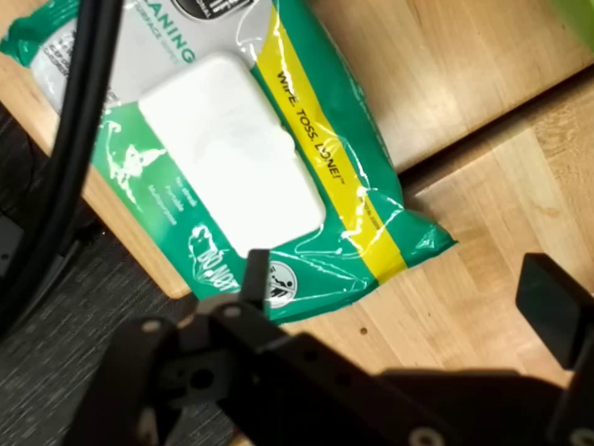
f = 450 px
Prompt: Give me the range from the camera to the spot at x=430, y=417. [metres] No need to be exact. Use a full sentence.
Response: Relative to the camera, the spot at x=430, y=417 sits at a depth of 0.07 m.

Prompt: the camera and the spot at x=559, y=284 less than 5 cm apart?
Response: no

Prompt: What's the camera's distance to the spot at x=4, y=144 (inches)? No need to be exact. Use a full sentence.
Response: The distance from the camera to the spot at x=4, y=144 is 51 in.

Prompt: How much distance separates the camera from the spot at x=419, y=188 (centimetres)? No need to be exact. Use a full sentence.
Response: In camera coordinates, the spot at x=419, y=188 has a depth of 30 cm.

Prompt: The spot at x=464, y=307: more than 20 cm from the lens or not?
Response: yes

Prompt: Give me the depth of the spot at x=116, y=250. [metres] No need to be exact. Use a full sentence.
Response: The spot at x=116, y=250 sits 1.40 m from the camera.

